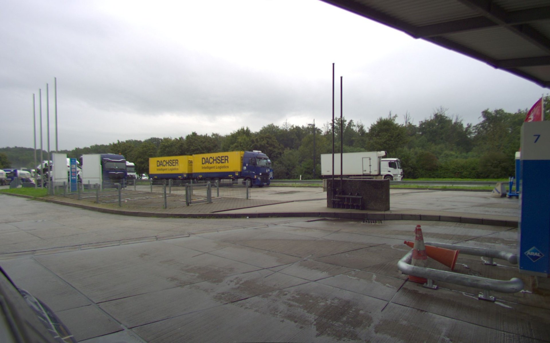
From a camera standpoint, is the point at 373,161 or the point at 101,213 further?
the point at 373,161

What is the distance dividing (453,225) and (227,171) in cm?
2688

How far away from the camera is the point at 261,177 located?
30.5 metres

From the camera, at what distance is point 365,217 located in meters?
9.13

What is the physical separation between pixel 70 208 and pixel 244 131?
1746 inches

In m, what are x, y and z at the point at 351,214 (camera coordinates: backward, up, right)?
(-9.27, -1.38, 2.62)

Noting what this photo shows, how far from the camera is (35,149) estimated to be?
3005 centimetres

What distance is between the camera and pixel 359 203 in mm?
10035

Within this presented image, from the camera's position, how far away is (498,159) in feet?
115

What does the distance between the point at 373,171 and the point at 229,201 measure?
1051 inches

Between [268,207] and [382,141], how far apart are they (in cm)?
3568

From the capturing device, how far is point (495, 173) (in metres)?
35.0

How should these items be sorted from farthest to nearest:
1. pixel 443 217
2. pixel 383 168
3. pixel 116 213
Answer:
1. pixel 383 168
2. pixel 116 213
3. pixel 443 217

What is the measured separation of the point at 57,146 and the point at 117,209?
18.9m

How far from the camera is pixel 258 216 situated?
31.0 feet

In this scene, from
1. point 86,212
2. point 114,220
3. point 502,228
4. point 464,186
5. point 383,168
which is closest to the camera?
point 502,228

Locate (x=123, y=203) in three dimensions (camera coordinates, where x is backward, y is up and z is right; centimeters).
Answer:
(-1331, -152, -686)

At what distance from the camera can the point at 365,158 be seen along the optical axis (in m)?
35.9

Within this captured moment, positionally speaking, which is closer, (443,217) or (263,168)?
(443,217)

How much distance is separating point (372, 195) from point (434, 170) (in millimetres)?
36885

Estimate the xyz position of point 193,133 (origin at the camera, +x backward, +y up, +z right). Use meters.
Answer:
(-65.42, 8.30, -17.70)

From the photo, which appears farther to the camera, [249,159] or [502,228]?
[249,159]

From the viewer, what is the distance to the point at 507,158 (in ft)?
114
